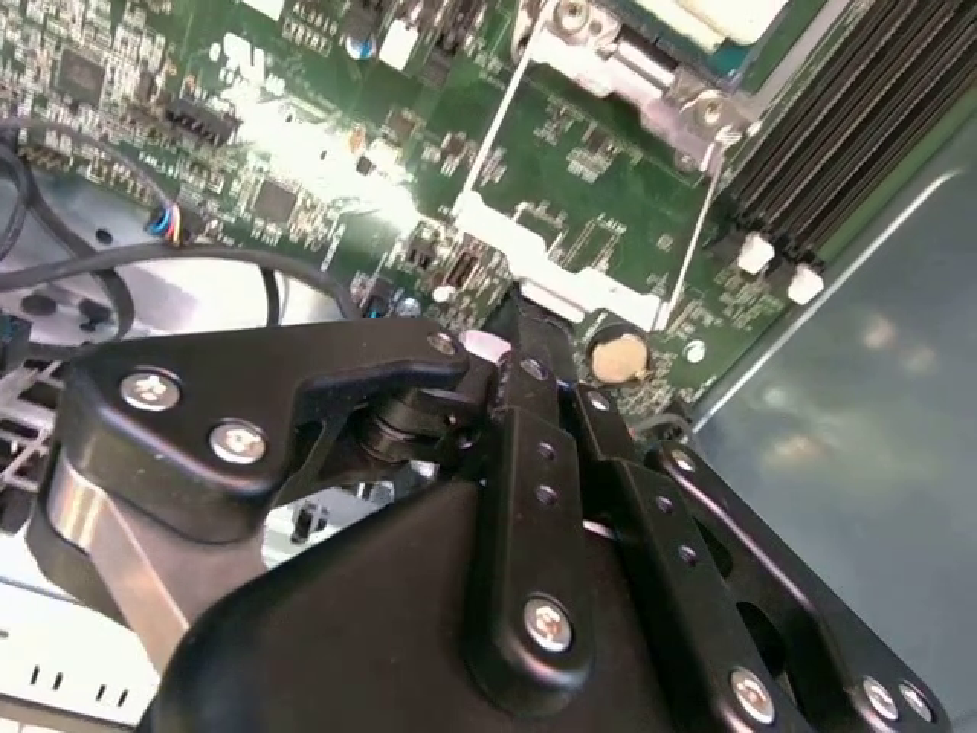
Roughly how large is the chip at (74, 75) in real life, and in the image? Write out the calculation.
Physical size ≈ 1.2 cm
Endpoints: (58, 71), (102, 83)
Size in the image = √((102 − 58)² + (83 − 71)²) = 46 px
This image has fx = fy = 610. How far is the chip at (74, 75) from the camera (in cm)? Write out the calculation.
Depth = focal length × physical size / size in the image = 610 × 1.2 / 46 = 15.9 cm
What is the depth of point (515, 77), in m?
0.162
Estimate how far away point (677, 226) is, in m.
0.188
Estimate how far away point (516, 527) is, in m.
0.073
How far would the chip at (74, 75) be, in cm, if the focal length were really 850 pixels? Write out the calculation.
Depth = focal length × physical size / size in the image = 850 × 1.2 / 46 = 22.2 cm
